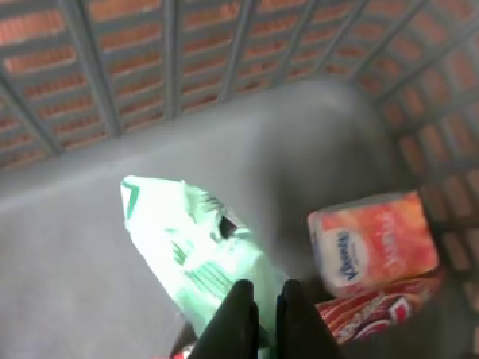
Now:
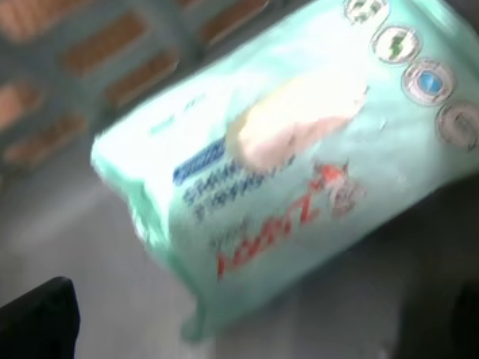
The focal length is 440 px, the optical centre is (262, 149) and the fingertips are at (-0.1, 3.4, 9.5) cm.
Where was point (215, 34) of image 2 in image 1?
[126, 112]
